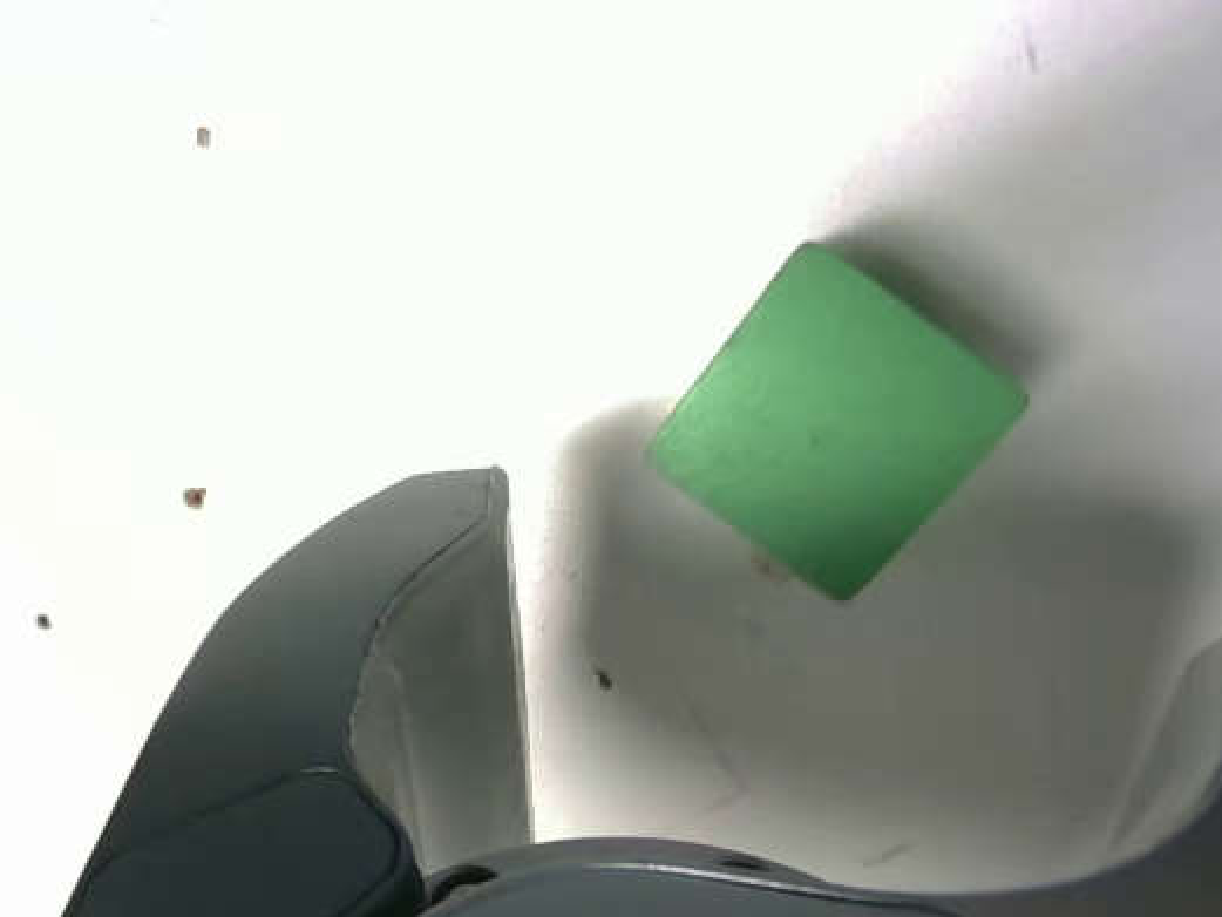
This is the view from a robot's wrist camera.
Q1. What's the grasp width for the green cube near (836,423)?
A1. 4.1 centimeters

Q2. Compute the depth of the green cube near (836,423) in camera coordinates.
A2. 14.0 centimeters

